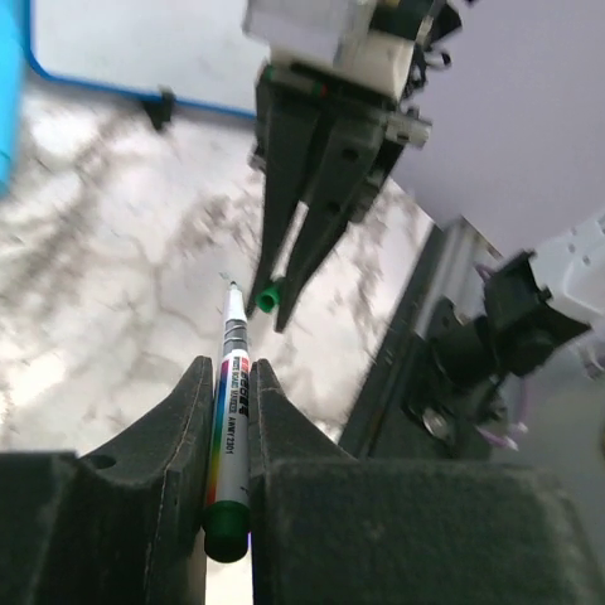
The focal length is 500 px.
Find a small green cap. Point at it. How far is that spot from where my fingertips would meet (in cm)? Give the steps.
Where the fingertips would meet: at (234, 370), depth ≈ 14.9 cm
Small green cap: at (224, 523), depth ≈ 9.0 cm
Ahead = object depth − fingertip depth = 9.0 − 14.9 = -5.9 cm
Right of the fingertips ≈ 0.1 cm
Down from the fingertips ≈ 2.1 cm
Straight-line distance = √(ahead² + right² + down²) = √((-5.9)² + 0.1² + 2.1²) = 6.3 cm
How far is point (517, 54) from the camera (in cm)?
59.7
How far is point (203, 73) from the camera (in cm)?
47.8
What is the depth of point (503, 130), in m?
0.650
